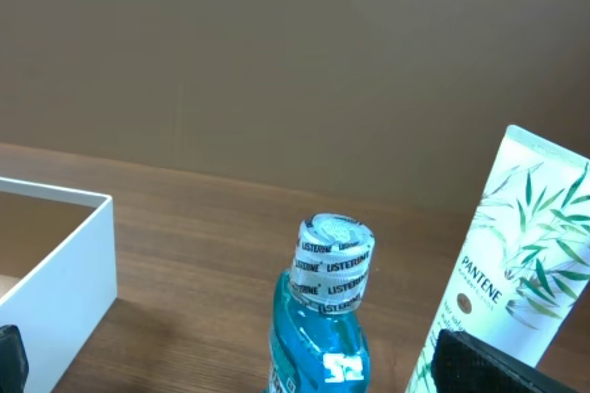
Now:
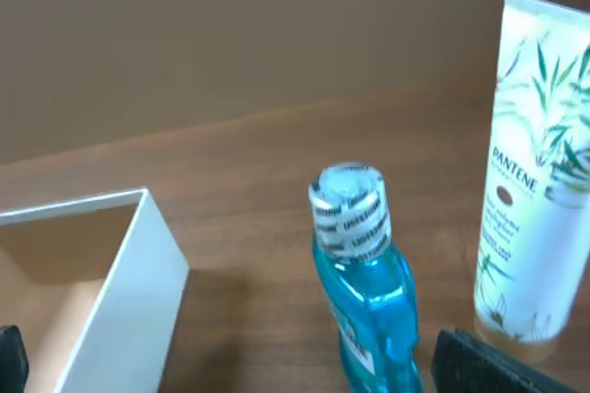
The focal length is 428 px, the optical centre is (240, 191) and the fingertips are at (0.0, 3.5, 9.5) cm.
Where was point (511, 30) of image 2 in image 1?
[506, 157]
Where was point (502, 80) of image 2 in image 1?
[488, 197]
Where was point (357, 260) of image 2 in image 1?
[325, 310]
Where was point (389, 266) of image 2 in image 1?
[351, 329]
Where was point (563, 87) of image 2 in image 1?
[544, 212]
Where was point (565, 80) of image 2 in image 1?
[548, 207]
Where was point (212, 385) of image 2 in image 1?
out of view
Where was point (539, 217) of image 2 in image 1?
[495, 328]
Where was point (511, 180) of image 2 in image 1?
[475, 289]
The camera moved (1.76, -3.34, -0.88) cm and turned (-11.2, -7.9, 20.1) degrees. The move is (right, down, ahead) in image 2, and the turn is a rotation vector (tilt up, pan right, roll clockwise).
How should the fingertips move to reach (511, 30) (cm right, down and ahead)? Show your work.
Match in image 1: (506, 157)
Lens distortion: small
With the camera's turn undone = (506, 157) rotated by (11.2, 7.9, -20.1) degrees = (566, -54)
Disparity in y = -54 - 30 = -84 px
Pixels from centre = -54 - 191 = -245 px
Depth = (focal length * move down - pixels from centre * move ahead) / disparity = (428 * (-3.34) - (-245) * (-0.88)) / (-84) = (-1429.52 - 215.6) / (-84) = -1645.12 / (-84) = 19.6 cm
Right of the camera ~ 12.6 cm
Down from the camera ~ -7.5 cm
From the fingertips = (right, down, depth) - fingertips = (12.6, -7.5, 19.6) - (0.0, 3.5, 9.5) = (12.6, -11.0, 10.1) cm
Between the fingers? no
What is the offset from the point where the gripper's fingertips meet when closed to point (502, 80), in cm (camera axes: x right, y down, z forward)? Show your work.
Match in image 1: (488, 197)
Lens distortion: small
With the camera's turn undone = (488, 197) rotated by (11.2, 7.9, -20.1) degrees = (554, 1)
Disparity in y = 1 - 80 = -79 px
Pixels from centre = 1 - 191 = -190 px
Depth = (focal length * move down - pixels from centre * move ahead) / disparity = (428 * (-3.34) - (-190) * (-0.88)) / (-79) = (-1429.52 - 167.2) / (-79) = -1596.72 / (-79) = 20.2 cm
Right of the camera ~ 12.5 cm
Down from the camera ~ -5.3 cm
From the fingertips = (right, down, depth) - fingertips = (12.5, -5.3, 20.2) - (0.0, 3.5, 9.5) = (12.5, -8.8, 10.7) cm
Between the fingers? no
